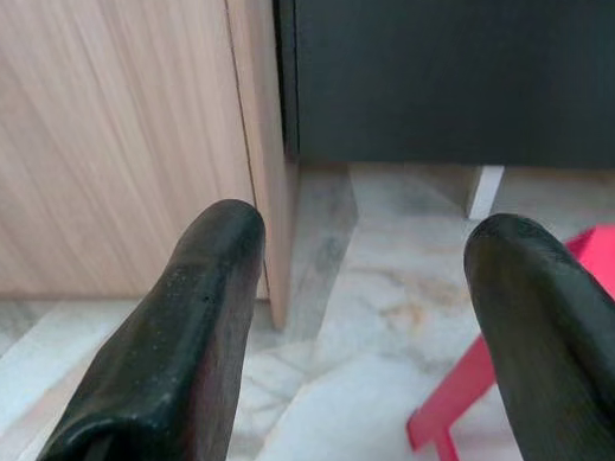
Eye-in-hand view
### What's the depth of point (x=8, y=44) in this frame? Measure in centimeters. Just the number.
45.3

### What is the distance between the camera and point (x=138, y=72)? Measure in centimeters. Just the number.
46.7

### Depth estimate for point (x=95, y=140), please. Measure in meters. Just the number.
0.534

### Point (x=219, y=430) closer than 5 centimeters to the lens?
no

